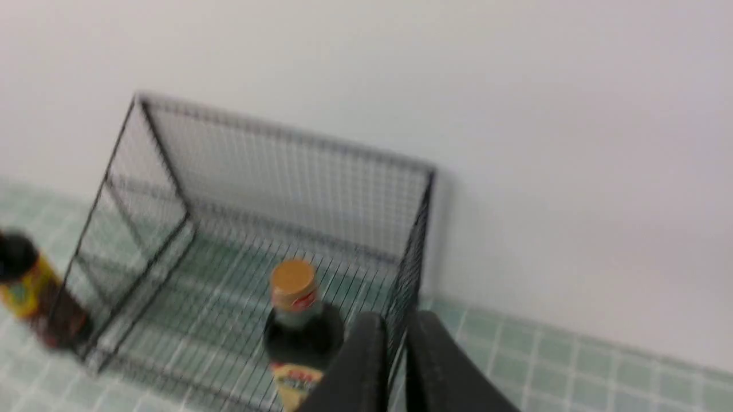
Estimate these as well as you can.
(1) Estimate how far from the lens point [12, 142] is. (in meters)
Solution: about 0.747 meters
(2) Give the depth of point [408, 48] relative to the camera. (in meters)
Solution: about 0.418 meters
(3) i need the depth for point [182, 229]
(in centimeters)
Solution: about 76.9 centimeters
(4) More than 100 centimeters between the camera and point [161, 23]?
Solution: no
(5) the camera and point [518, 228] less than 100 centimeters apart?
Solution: yes
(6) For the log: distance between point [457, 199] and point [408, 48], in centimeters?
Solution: about 18.4 centimeters
